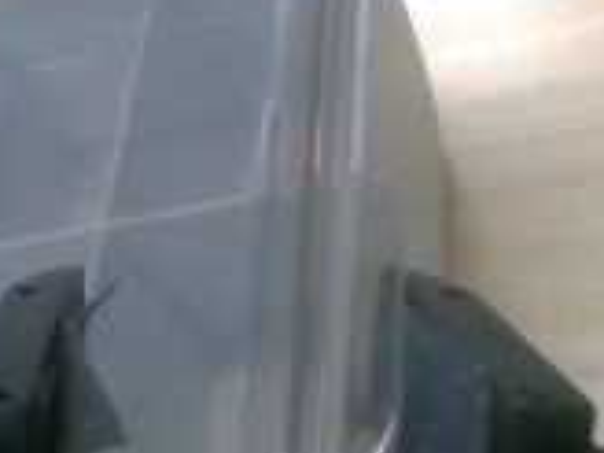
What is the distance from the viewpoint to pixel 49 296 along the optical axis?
8.4 centimetres

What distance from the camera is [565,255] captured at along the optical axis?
0.622 feet

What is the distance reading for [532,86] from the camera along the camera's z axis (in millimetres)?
216

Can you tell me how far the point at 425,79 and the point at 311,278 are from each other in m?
0.124

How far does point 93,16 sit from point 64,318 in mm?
127

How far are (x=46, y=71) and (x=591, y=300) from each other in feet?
0.444

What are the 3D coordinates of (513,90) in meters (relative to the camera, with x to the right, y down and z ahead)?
(0.052, -0.034, 0.218)

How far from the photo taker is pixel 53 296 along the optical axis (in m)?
0.084

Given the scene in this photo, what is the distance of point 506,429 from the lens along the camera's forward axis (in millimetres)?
72

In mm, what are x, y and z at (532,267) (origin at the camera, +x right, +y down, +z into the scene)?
(50, 10, 191)

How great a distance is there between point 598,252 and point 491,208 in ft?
0.086

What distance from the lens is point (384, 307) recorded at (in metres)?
0.094

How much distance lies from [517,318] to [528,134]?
4.9cm

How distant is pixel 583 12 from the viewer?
222mm

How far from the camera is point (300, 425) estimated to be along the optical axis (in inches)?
3.38

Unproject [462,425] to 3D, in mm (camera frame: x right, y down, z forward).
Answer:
(14, 19, 77)

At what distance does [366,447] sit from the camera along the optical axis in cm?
8.8
